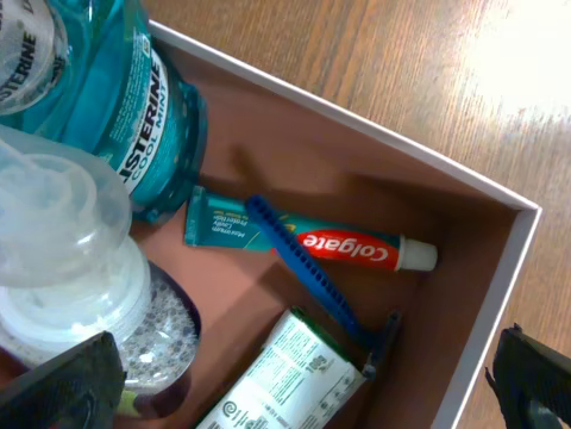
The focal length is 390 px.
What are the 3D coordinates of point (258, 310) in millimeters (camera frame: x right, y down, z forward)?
(-16, 57, 232)

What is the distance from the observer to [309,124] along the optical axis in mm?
177

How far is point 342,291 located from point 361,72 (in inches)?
5.33

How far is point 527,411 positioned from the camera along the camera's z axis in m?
0.079

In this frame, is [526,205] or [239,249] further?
[239,249]

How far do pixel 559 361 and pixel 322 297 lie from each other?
156 mm

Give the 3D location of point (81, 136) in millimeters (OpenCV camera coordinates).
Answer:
(-57, -22, 112)

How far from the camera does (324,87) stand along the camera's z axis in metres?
0.238

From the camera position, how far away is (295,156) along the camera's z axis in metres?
0.234

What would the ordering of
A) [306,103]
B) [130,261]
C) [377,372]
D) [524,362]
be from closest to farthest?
[524,362], [130,261], [306,103], [377,372]

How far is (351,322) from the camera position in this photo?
226 mm

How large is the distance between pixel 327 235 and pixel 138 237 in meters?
0.113

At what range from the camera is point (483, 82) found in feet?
0.775

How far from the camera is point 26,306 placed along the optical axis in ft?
0.372

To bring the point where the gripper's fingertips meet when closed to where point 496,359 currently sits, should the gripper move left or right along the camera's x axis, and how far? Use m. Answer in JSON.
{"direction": "right", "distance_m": 0.047}

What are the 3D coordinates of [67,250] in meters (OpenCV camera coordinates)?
(-0.050, 0.008, 0.091)

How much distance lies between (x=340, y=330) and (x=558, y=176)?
0.553ft

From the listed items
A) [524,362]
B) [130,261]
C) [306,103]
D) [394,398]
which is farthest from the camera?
[394,398]

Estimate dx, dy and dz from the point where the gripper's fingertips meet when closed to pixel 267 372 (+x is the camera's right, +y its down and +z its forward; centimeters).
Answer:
(-1.5, 4.9, 10.9)

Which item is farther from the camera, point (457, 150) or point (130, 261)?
point (457, 150)

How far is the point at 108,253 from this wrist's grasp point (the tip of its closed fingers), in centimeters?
5.5

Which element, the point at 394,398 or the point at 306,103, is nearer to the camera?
the point at 306,103

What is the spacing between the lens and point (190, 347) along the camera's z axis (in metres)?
0.145

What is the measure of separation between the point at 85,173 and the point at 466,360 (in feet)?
0.482

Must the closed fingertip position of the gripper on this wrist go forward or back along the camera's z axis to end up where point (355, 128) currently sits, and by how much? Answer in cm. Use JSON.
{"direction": "forward", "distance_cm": 5.7}

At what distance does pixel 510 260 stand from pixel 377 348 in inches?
4.12

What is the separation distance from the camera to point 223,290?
233 mm
